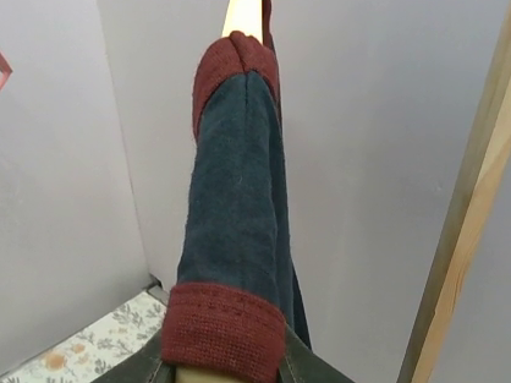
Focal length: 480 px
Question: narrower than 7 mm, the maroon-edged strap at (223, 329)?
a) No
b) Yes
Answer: a)

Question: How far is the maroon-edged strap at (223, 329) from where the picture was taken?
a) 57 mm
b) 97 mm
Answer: b)

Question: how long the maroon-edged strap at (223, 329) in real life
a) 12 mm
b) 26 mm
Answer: b)

